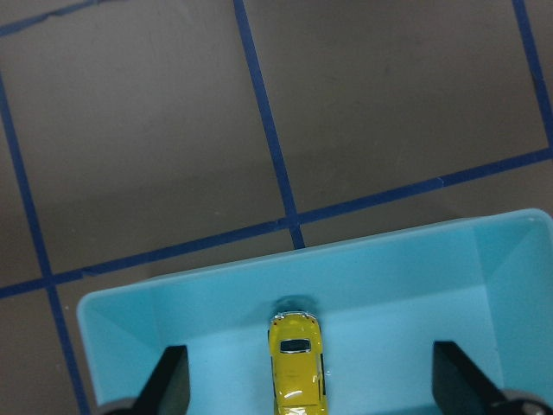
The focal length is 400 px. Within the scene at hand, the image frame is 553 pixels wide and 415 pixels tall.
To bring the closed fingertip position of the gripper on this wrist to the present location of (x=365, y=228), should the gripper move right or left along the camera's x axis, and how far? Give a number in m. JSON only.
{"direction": "right", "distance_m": 0.065}

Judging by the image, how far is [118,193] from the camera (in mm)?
379

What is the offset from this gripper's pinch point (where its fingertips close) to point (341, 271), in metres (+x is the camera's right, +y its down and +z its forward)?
(0.044, 0.001, 0.203)

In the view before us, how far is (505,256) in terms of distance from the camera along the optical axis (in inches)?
13.42

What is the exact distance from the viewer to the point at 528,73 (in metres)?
0.352

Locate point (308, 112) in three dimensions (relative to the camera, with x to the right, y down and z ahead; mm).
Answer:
(25, -84, 365)

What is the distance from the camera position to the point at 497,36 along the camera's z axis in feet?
1.157

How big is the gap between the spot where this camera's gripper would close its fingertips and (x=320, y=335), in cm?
19.9

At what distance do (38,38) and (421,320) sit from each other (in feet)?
1.464

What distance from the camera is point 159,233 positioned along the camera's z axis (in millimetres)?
377

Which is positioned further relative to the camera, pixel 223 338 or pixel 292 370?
pixel 223 338

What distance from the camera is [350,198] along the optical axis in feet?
1.193

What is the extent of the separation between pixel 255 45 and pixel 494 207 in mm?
261

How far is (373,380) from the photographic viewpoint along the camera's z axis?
1.188ft

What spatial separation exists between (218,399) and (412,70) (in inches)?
13.81

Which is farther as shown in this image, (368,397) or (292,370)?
(368,397)

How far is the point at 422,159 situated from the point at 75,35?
13.59 inches

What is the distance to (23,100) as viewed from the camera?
38.4 cm

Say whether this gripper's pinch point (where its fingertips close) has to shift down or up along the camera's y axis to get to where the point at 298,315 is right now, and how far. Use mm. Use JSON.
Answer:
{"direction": "down", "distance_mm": 36}

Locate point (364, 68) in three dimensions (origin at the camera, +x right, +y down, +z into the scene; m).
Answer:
(0.075, -0.123, 0.361)

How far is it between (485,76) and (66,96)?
38.7cm

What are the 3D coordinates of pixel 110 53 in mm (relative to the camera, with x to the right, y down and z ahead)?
(-162, -143, 377)

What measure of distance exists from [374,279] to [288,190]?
112 millimetres

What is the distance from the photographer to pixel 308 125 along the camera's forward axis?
1.199 feet

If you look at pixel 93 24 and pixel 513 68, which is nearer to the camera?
pixel 513 68
